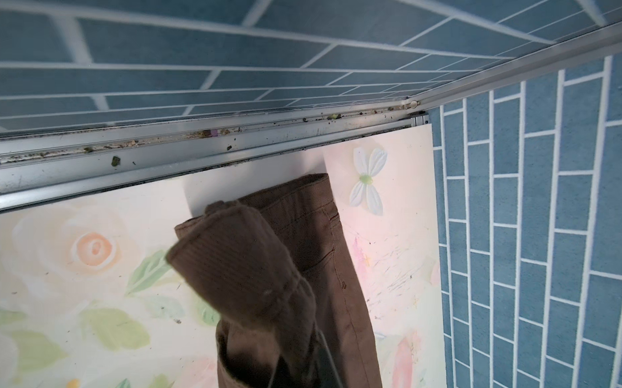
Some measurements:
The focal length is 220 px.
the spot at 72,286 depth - 16.0 cm
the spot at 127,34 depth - 9.5 cm
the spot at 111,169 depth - 20.4 cm
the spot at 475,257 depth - 49.0 cm
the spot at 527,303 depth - 43.6 cm
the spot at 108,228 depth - 17.4 cm
